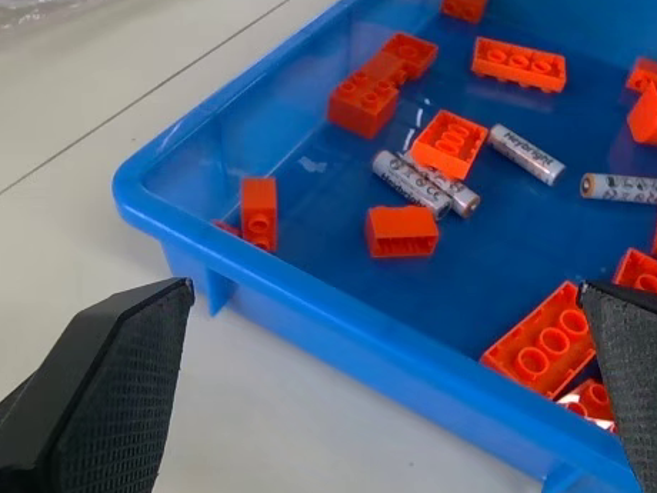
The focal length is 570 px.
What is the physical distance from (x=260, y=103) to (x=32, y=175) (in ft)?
0.38

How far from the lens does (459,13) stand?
40.7 cm

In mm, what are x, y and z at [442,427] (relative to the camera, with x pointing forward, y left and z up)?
(212, -43, -70)

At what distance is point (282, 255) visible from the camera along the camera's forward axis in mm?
255

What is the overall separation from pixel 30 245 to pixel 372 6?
0.723ft

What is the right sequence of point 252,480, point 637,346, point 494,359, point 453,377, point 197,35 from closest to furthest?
point 637,346
point 453,377
point 252,480
point 494,359
point 197,35

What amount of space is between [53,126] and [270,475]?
214 mm

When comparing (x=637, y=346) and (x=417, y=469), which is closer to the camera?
(x=637, y=346)

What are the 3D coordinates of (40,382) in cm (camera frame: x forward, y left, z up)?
(6.5, 3.4, -1.6)

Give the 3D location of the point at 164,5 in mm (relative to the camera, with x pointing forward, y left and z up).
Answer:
(387, 112, 166)

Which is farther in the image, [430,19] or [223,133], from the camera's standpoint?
[430,19]

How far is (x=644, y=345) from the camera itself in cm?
8.0

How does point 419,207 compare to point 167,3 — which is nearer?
point 419,207

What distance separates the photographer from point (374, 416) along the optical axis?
0.699 feet

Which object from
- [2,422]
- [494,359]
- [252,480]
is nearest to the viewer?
[2,422]

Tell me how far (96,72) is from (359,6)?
0.16m

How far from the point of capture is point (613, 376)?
3.55 inches

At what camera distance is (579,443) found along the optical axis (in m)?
0.15

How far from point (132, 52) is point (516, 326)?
0.28 m

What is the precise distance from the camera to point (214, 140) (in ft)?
0.77

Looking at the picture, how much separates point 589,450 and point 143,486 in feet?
0.41

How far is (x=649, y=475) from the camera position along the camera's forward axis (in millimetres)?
80

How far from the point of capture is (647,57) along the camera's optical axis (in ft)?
1.25
